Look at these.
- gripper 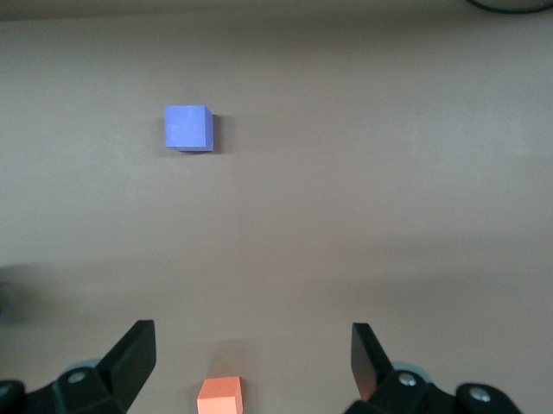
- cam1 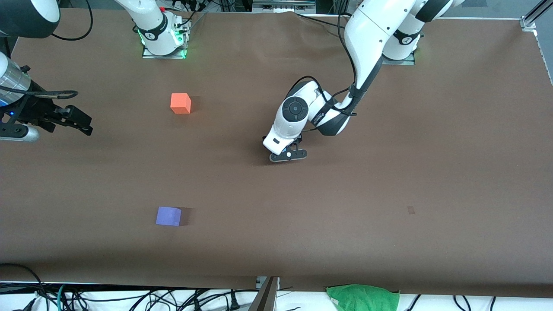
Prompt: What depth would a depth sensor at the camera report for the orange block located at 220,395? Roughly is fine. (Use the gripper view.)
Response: 52 centimetres

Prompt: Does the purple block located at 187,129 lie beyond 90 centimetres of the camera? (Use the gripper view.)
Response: no

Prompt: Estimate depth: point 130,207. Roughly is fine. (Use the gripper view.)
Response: 55 centimetres

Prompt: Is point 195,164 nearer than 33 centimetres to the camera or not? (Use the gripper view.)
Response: no

